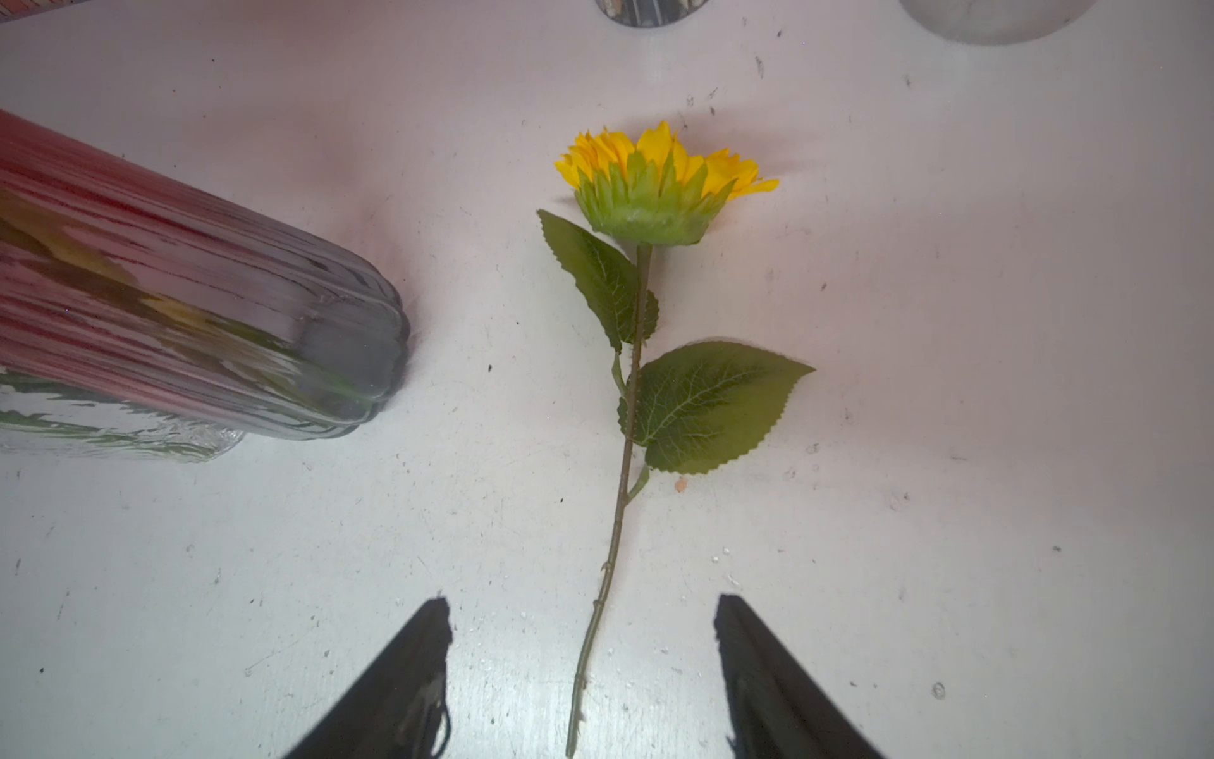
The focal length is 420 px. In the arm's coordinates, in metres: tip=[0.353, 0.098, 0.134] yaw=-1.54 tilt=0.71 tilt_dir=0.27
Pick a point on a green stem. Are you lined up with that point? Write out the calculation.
Green stem: pixel (617, 530)
Spot straight below the gripper: (638, 543)
Gap right in the picture ~ -0.010 m
Gap up in the picture ~ 0.005 m
Picture right, in the arm's axes = (cos(yaw), sin(yaw)) = (cos(-1.54), sin(-1.54)) = (0.031, -1.000)
Picture up, in the arm's axes = (-sin(yaw), cos(yaw)) = (1.000, 0.031)
Move = gap right * picture right + gap up * picture up = -0.010 * (0.031, -1.000) + 0.005 * (1.000, 0.031) = (0.005, 0.010) m
New position = tip + move = (0.353, 0.098) + (0.005, 0.010) = (0.358, 0.108) m
Length of the move = sqrt(0.005**2 + 0.010**2) = 0.011 m
Lined up (within 0.02 m)? 0.011 < 0.02, so yes
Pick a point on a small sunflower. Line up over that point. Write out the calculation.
Small sunflower: pixel (651, 193)
Spot straight below the gripper: (638, 543)
Gap right in the picture ~ 0.014 m
Gap up in the picture ~ 0.138 m
Picture right, in the arm's axes = (cos(yaw), sin(yaw)) = (cos(-1.54), sin(-1.54)) = (0.031, -1.000)
Picture up, in the arm's axes = (-sin(yaw), cos(yaw)) = (1.000, 0.031)
Move = gap right * picture right + gap up * picture up = 0.014 * (0.031, -1.000) + 0.138 * (1.000, 0.031) = (0.138, -0.010) m
New position = tip + move = (0.353, 0.098) + (0.138, -0.010) = (0.491, 0.088) m
Length of the move = sqrt(0.138**2 + (-0.010)**2) = 0.138 m
Lined up before moving (within 0.02 m)? 0.138 >= 0.02, so no
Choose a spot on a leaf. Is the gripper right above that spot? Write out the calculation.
Leaf: pixel (600, 267)
Spot straight below the gripper: (638, 543)
Gap right in the picture ~ -0.014 m
Gap up in the picture ~ 0.128 m
Picture right, in the arm's axes = (cos(yaw), sin(yaw)) = (cos(-1.54), sin(-1.54)) = (0.031, -1.000)
Picture up, in the arm's axes = (-sin(yaw), cos(yaw)) = (1.000, 0.031)
Move = gap right * picture right + gap up * picture up = -0.014 * (0.031, -1.000) + 0.128 * (1.000, 0.031) = (0.128, 0.018) m
New position = tip + move = (0.353, 0.098) + (0.128, 0.018) = (0.481, 0.116) m
Length of the move = sqrt(0.128**2 + 0.018**2) = 0.129 m
Lined up (within 0.02 m)? 0.129 >= 0.02, so no
